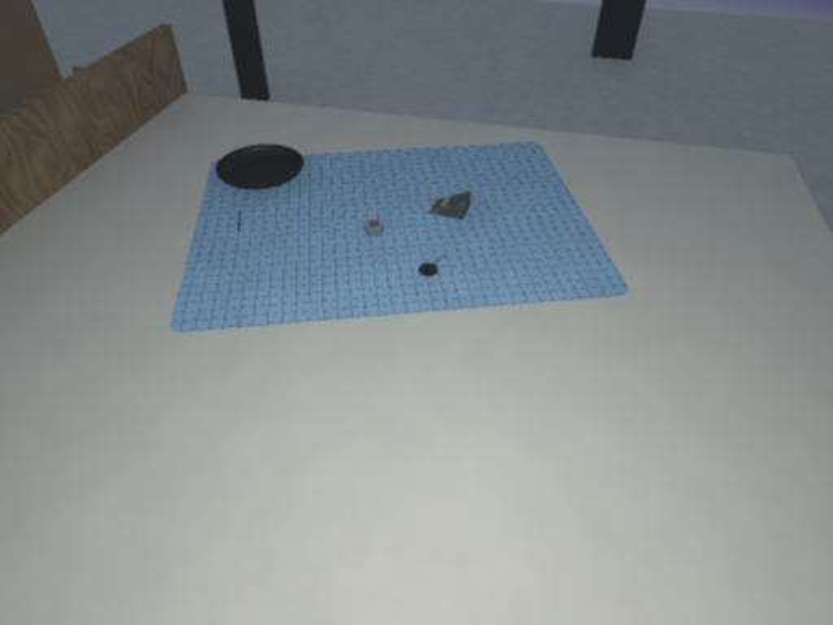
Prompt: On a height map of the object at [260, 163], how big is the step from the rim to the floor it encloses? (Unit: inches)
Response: 0.5

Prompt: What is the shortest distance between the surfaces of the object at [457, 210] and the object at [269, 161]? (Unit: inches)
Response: 9.0

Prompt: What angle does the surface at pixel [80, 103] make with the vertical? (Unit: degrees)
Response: 0

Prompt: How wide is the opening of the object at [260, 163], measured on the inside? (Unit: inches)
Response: 5.4

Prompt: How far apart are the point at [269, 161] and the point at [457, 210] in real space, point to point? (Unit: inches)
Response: 13.9

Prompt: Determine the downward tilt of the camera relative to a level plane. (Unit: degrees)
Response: 42

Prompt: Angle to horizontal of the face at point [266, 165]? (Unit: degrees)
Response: 0

